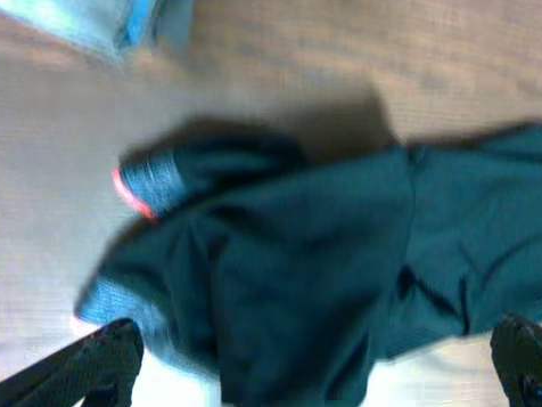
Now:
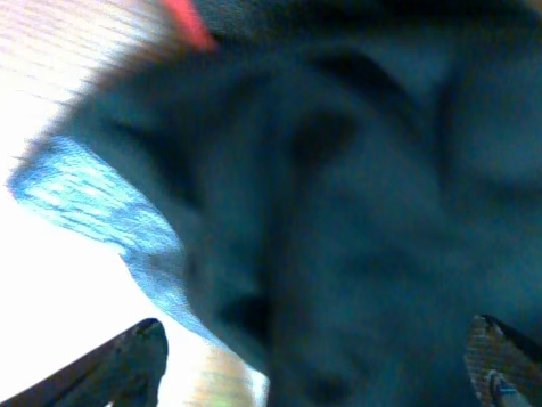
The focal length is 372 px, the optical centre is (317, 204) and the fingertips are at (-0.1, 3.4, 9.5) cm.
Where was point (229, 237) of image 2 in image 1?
[189, 307]
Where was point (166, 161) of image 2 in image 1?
[150, 277]
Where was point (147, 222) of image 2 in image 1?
[148, 312]
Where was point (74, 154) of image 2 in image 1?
[104, 287]
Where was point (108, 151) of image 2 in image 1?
[122, 280]
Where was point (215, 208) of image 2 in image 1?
[178, 294]
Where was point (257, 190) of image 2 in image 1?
[197, 280]
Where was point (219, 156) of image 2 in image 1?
[174, 269]
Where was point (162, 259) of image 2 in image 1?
[159, 330]
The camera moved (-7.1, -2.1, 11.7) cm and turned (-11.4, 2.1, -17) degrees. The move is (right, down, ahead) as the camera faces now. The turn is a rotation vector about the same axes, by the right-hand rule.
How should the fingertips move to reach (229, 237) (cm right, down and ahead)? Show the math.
Same point in image 1: (189, 307)
Lens distortion: small
Corrected for the turn = (189, 307) rotated by (11.4, -2.1, 17) degrees = (163, 189)
Disparity in x = 163 - 229 = -66 px
Pixels from centre = 163 - 317 = -154 px
Depth = (focal length · move right - pixels from centre · move ahead) / disparity = (372 · (-7.1) - (-154) · 11.7) / (-66) = (-2641.2 - (-1801.8)) / (-66) = -839.4 / (-66) = 12.7 cm
Right of the camera = (x - centre x) · depth / focal length = (229 - 317) · 12.7 / 372 = -3.0 cm
Down from the camera = (y - centre y) · depth / focal length = (237 - 204) · 12.7 / 372 = 1.1 cm
From the fingertips = (right, down, depth) - fingertips = (-3.0, 1.1, 12.7) - (-0.1, 3.4, 9.5) = (-2.9, -2.3, 3.2) cm
If I closed now, would that point be between the fingertips? no
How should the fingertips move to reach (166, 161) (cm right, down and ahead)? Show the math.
Same point in image 1: (150, 277)
Lens distortion: small
Corrected for the turn = (150, 277) rotated by (11.4, -2.1, 17) degrees = (131, 149)
Disparity in x = 131 - 166 = -35 px
Pixels from centre = 131 - 317 = -186 px
Depth = (focal length · move right - pixels from centre · move ahead) / disparity = (372 · (-7.1) - (-186) · 11.7) / (-35) = (-2641.2 - (-2176.2)) / (-35) = -465 / (-35) = 13.3 cm
Right of the camera = (x - centre x) · depth / focal length = (166 - 317) · 13.3 / 372 = -5.4 cm
Down from the camera = (y - centre y) · depth / focal length = (161 - 204) · 13.3 / 372 = -1.5 cm
From the fingertips = (right, down, depth) - fingertips = (-5.4, -1.5, 13.3) - (-0.1, 3.4, 9.5) = (-5.3, -4.9, 3.8) cm
If I closed now, would that point be between the fingertips? no
